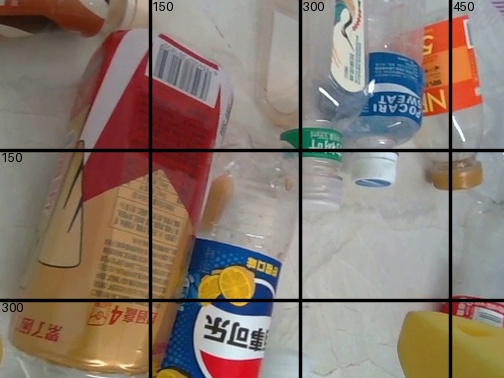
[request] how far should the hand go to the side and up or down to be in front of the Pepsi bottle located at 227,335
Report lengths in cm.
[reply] I'd say 1.3 centimetres to the right and 6.6 centimetres down.
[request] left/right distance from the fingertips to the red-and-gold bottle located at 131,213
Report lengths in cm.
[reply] That's 2.5 centimetres to the left.
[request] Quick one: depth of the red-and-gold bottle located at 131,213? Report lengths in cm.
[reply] About 15.3 centimetres.
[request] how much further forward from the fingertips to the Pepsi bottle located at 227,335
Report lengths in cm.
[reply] The Pepsi bottle located at 227,335: 6.1 centimetres.
